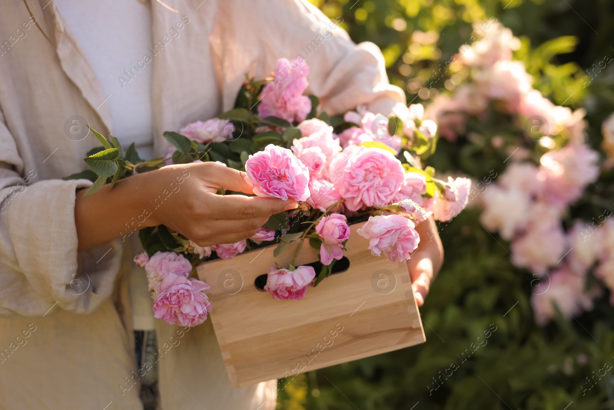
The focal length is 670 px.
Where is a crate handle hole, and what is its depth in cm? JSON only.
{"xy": [316, 267], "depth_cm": 70.5}
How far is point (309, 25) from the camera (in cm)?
82.3
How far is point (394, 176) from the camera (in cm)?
65.6
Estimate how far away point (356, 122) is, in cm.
80.4
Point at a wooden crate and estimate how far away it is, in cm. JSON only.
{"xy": [309, 319], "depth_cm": 69.1}
